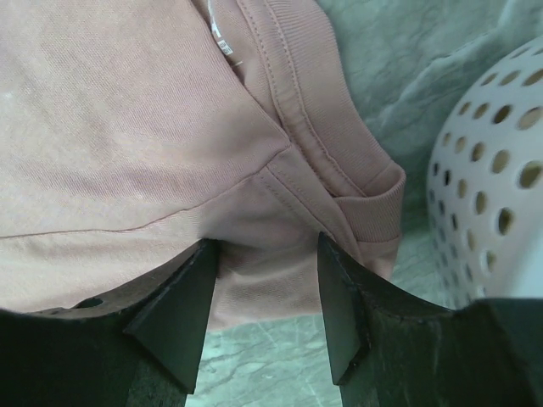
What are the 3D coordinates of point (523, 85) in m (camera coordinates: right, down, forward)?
(0.066, -0.032, 0.089)

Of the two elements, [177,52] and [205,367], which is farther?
[205,367]

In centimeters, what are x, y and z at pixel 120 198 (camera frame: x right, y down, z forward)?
(-6.5, -0.1, 13.7)

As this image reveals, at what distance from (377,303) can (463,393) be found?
36 millimetres

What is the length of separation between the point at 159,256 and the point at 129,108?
6.6 cm

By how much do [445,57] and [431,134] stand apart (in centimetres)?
2.9

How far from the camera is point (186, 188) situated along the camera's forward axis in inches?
5.35

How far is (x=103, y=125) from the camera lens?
0.127 meters

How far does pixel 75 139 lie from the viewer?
5.07 inches

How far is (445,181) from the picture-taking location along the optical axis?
113mm

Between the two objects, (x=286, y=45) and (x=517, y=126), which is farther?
(x=286, y=45)

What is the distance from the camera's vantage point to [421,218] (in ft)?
0.501

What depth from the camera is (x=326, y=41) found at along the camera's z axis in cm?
11.6

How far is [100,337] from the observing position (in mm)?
53

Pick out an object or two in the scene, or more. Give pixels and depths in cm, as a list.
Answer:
- ribbed cuff (373, 203): 13.7 cm

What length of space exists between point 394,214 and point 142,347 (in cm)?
10.8

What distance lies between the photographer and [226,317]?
0.540ft
